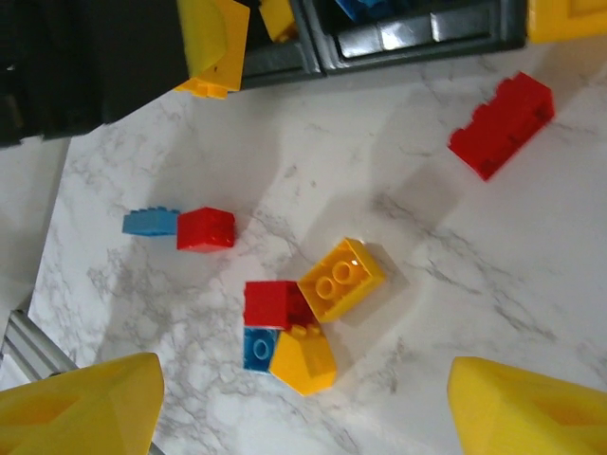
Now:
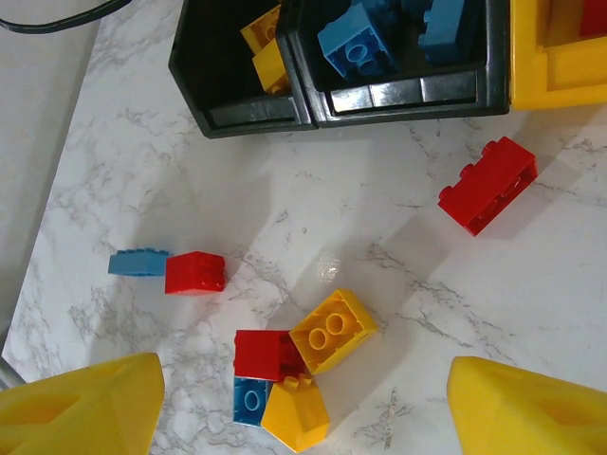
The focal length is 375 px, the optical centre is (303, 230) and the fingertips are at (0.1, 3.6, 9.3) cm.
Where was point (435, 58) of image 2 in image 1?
out of view
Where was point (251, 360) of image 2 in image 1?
[260, 310]
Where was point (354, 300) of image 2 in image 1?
[361, 250]
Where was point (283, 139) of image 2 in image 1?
[292, 93]
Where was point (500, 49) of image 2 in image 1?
out of view
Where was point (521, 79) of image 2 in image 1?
[540, 6]
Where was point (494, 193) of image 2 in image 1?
[506, 132]
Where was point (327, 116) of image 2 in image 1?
[336, 62]
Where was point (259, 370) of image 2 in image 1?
[267, 319]
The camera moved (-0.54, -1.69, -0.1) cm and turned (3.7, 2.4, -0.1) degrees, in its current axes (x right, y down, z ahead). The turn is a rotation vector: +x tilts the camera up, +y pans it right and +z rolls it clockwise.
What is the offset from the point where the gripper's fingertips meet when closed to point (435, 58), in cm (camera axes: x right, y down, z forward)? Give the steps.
Match in image 1: out of view, so can't triangulate
Estimated depth ≈ 22.9 cm
Right of the camera ≈ 8.2 cm
Down from the camera ≈ -10.7 cm
Offset = (right, down, depth) - fingertips = (8.2, -10.7, 22.9) - (0.1, 3.6, 9.3) = (8.1, -14.3, 13.6) cm
Between the fingers? no
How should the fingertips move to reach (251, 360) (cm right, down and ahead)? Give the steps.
Match in image 1: (260, 310)
Lens distortion: small
Without the rotation = (260, 310) rotated by (-3.7, -2.4, 0.1) degrees = (243, 336)
Parallax in y = 336 - 360 = -24 px
Pixels from centre = 336 - 230 = 106 px
Depth = (focal length * move down - pixels from centre * move ahead) / parallax = (375 * (-1.69) - 106 * (-0.1)) / (-24) = (-633.75 - (-10.6)) / (-24) = -623.15 / (-24) = 26.0 cm
Right of the camera = (x - centre x) * depth / focal length = (251 - 303) * 26.0 / 375 = -3.6 cm
Down from the camera = (y - centre y) * depth / focal length = (360 - 230) * 26.0 / 375 = 9.0 cm
Offset = (right, down, depth) - fingertips = (-3.6, 9.0, 26.0) - (0.1, 3.6, 9.3) = (-3.7, 5.4, 16.7) cm
Between the fingers? no
